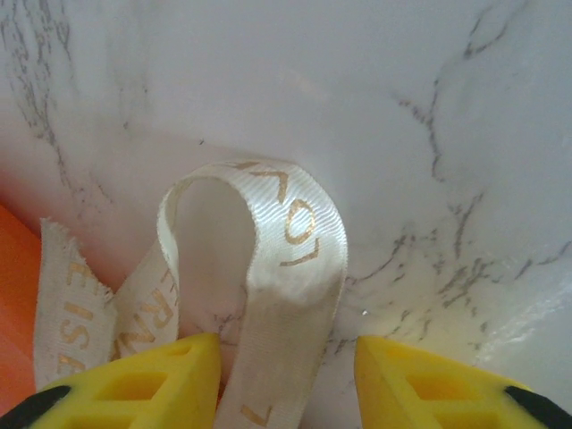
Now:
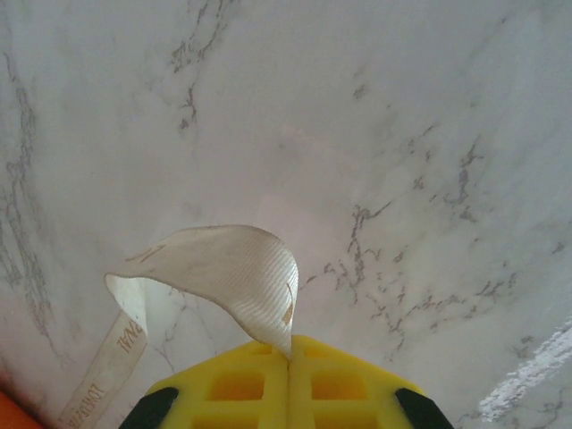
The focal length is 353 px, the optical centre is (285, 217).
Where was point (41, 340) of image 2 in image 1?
[36, 158]
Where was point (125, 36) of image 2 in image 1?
out of view
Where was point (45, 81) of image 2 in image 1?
out of view
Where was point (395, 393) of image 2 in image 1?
on the gripper
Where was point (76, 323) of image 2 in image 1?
[138, 80]
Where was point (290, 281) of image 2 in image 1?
moved
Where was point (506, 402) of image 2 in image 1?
out of view
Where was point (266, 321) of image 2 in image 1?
moved
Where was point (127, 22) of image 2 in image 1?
out of view
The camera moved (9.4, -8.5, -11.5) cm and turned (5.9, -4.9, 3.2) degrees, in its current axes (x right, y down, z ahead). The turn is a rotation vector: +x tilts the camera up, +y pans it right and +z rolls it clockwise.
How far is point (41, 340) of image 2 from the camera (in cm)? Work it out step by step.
In image 1: (36, 158)
Lens distortion: small
With the camera's turn undone = (36, 158) rotated by (-5.9, 4.9, -3.2) degrees = (79, 209)
Shift in y = 209 - 340 = -131 px
Pixels from centre = 209 - 217 = -8 px
Depth = (focal length * move down - pixels from centre * move ahead) / shift = (353 * (-8.5) - (-8) * (-11.5)) / (-131) = (-3000.5 - 92) / (-131) = -3092.5 / (-131) = 23.6 cm
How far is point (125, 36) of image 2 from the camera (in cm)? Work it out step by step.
In image 1: out of view, so can't triangulate
Depth by eye ~ 11.9 cm
